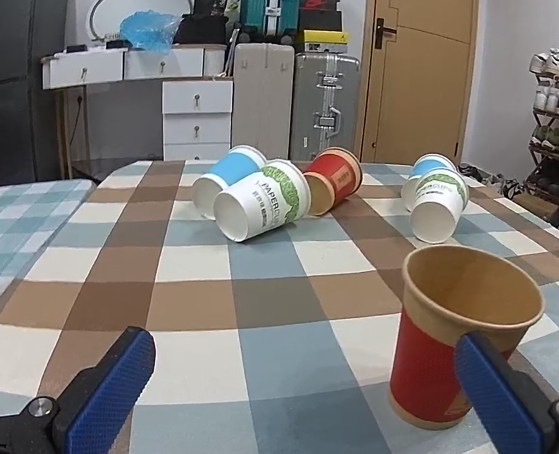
the spot at (344, 28) depth (from camera) (metres): 2.10
larger camera distance the spot at (376, 47) or the spot at (438, 147): spot at (438, 147)
the spot at (116, 150) compared to the spot at (279, 51), nearer: spot at (279, 51)
dist the spot at (344, 28) to the spot at (376, 47) (metres): 0.27
